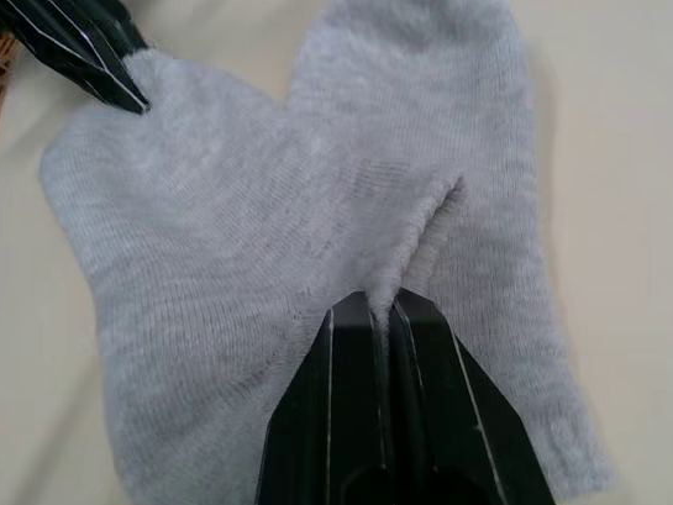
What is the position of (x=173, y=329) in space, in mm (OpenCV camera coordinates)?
(-34, 16, 103)

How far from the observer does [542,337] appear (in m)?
0.093

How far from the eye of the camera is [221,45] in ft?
0.639

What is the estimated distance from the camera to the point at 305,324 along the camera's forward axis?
106 mm

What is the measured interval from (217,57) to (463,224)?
132mm

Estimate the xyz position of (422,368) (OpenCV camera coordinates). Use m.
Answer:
(0.012, 0.016, 0.069)

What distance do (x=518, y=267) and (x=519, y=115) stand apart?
0.142 ft

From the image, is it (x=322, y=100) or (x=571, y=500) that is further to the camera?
(x=322, y=100)

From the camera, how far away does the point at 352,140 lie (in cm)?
13.3

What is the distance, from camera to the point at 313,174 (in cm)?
12.8

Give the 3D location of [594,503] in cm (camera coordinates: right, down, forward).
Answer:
(4.6, 4.4, 8.4)

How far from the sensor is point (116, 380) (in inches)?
4.01

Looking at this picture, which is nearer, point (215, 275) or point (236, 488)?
point (236, 488)

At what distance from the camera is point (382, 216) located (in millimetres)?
112

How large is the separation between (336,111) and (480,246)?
0.201 ft

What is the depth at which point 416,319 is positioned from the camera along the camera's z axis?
7.8 centimetres

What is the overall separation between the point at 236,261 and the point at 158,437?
0.141 feet

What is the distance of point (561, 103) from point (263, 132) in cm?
8.5

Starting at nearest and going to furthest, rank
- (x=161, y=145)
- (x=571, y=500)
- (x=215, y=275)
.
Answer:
(x=571, y=500), (x=215, y=275), (x=161, y=145)

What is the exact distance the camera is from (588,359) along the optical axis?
95 mm

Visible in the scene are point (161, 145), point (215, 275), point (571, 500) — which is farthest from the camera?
point (161, 145)

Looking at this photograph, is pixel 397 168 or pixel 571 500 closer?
pixel 571 500

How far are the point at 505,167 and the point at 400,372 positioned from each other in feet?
0.208
